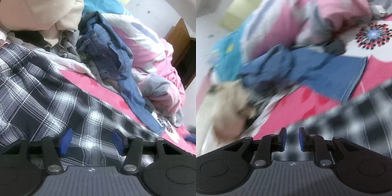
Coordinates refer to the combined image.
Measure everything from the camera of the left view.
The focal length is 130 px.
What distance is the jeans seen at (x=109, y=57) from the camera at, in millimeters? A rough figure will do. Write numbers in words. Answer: three hundred ninety-nine millimetres
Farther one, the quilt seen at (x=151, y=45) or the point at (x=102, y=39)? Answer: the quilt seen at (x=151, y=45)
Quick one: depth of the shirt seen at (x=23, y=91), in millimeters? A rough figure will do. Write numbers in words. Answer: one hundred thirty-one millimetres
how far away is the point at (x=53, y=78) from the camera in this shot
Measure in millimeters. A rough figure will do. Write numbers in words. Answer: one hundred seventy-four millimetres
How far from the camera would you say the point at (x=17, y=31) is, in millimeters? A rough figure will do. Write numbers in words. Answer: two hundred sixty-three millimetres
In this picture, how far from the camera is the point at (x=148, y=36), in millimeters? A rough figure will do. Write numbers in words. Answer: five hundred twenty-four millimetres
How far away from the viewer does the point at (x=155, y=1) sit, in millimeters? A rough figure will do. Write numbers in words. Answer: one thousand eight hundred thirty-five millimetres
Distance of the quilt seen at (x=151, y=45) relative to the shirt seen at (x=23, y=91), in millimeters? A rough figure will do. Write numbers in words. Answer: five hundred eighty-five millimetres
